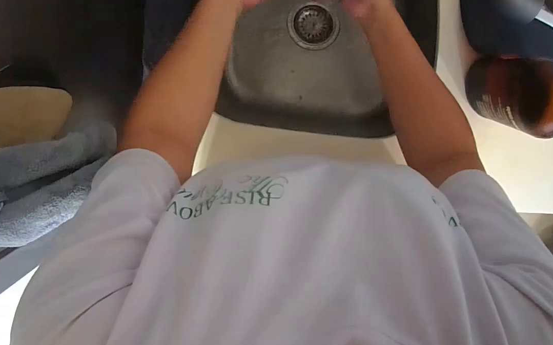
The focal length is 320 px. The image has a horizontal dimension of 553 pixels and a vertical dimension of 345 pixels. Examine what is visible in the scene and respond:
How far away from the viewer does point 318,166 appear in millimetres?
249

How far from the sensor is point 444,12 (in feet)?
1.235

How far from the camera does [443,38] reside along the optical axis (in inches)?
15.32

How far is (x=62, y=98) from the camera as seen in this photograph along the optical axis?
0.260 metres

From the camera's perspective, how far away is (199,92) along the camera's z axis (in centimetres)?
31.8

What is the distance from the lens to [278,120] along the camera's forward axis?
1.864 feet

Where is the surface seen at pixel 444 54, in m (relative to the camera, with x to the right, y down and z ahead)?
(0.256, -0.165, 0.397)

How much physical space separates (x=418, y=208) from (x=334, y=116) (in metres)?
0.376

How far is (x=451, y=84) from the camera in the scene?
1.339 ft

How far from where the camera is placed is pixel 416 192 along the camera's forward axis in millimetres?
218

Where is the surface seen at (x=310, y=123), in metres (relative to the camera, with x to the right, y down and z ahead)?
(0.062, -0.087, 0.558)

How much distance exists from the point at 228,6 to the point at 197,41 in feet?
0.244

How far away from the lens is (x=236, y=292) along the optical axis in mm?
167

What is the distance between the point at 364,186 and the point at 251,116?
0.382 m

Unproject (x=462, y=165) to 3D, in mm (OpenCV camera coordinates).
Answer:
(215, -3, 317)
